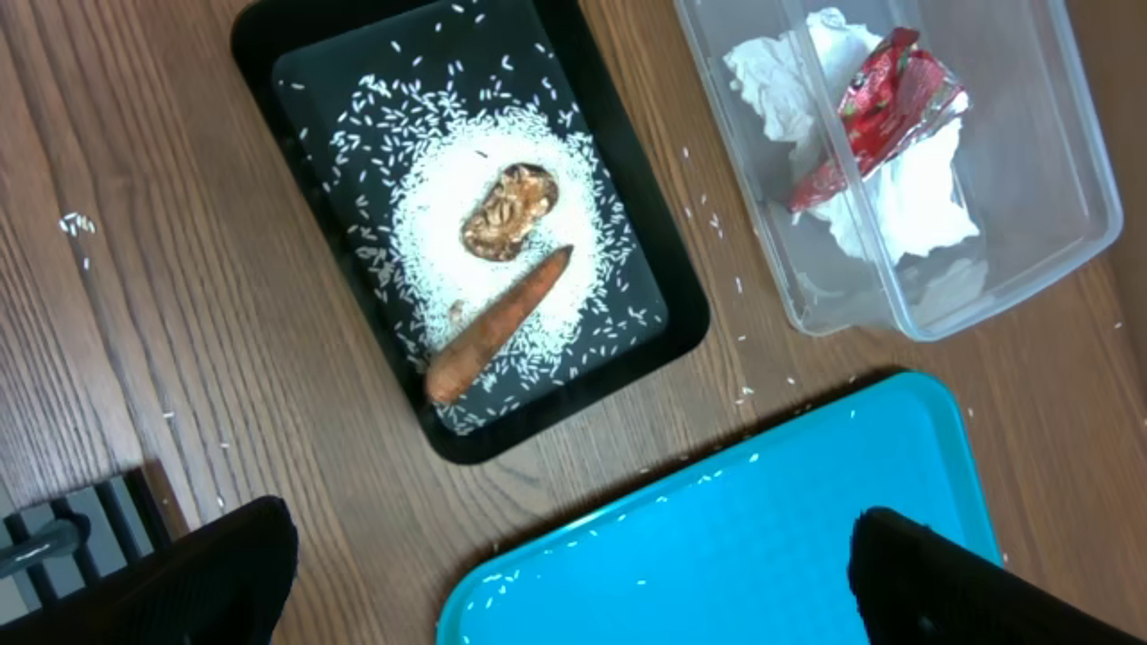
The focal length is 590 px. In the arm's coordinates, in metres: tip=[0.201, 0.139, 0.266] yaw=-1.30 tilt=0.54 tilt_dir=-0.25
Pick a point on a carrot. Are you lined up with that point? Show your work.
Carrot: at (468, 355)
Where the gripper would land: (449, 383)
Offset right in the picture ≈ 0.011 m
Offset up in the picture ≈ 0.016 m
Picture right, in the arm's axes = (cos(yaw), sin(yaw)) = (cos(-1.30), sin(-1.30)) = (0.267, -0.964)
Picture up, in the arm's axes = (-sin(yaw), cos(yaw)) = (0.964, 0.267)
Move = offset right * picture right + offset up * picture up = 0.011 * (0.267, -0.964) + 0.016 * (0.964, 0.267) = (0.018, -0.006) m
Target = tip + move = (0.201, 0.139) + (0.018, -0.006) = (0.219, 0.133) m
Length of the move = sqrt(0.018^2 + (-0.006)^2) = 0.019 m
Lined up (within 0.02 m)? 0.019 < 0.02, so yes
